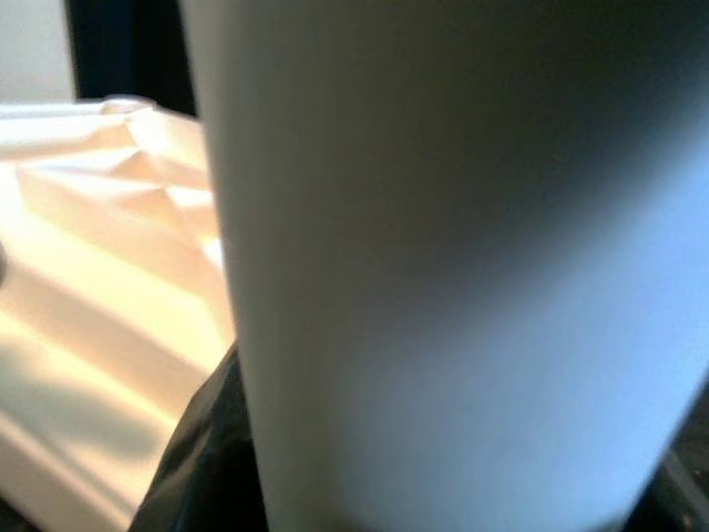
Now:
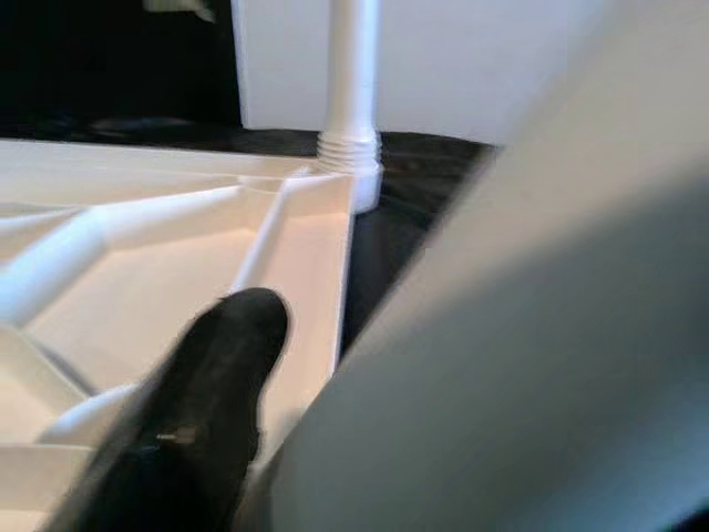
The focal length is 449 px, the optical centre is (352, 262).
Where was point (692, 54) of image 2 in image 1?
out of view
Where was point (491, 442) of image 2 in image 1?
out of view
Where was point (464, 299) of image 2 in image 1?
out of view
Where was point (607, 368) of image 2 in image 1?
out of view
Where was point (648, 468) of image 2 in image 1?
out of view
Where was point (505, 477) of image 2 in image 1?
out of view
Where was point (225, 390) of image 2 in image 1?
on the gripper
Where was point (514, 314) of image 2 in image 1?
out of view
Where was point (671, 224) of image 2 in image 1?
out of view
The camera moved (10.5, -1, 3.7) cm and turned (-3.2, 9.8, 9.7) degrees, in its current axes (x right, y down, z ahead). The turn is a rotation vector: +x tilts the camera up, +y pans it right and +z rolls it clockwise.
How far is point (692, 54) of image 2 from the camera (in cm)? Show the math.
Match in image 1: out of view, so can't triangulate
Depth by eye ≈ 4.5 cm
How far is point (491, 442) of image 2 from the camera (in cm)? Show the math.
Match in image 1: out of view, so can't triangulate
Depth by eye ≈ 5.8 cm
